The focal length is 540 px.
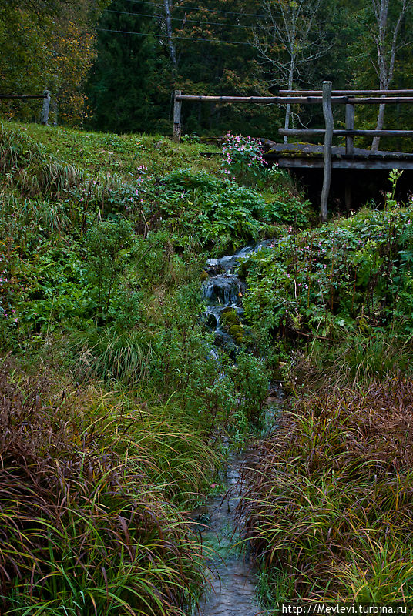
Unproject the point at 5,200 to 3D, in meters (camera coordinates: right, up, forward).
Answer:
(-3.04, 1.62, 8.14)

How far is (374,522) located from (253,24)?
27.0 m

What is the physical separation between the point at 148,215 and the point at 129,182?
3.32 feet

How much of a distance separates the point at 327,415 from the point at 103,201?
19.7 feet

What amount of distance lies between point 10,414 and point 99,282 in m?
2.91

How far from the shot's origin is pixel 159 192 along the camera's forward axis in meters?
9.83

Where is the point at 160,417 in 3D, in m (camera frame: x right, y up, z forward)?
(-0.38, -0.91, 4.45)

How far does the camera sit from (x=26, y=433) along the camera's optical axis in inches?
125

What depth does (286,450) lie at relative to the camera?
4074 millimetres

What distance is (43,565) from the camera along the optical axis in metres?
2.78

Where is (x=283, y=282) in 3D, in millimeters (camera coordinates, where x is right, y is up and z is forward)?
(1060, 346, 7453)

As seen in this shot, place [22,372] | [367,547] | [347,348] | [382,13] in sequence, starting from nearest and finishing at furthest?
1. [367,547]
2. [22,372]
3. [347,348]
4. [382,13]

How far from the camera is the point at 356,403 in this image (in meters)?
4.51

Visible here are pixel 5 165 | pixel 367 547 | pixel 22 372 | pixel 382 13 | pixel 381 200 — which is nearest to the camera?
pixel 367 547

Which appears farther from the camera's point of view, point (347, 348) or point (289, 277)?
point (289, 277)

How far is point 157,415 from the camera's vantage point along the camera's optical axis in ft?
14.6

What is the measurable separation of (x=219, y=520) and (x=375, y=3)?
2231 centimetres

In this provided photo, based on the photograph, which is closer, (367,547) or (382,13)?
(367,547)

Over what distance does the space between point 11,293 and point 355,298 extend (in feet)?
13.7

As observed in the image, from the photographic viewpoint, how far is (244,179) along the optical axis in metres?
11.3

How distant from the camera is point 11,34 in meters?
13.4

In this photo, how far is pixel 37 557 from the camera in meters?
2.77
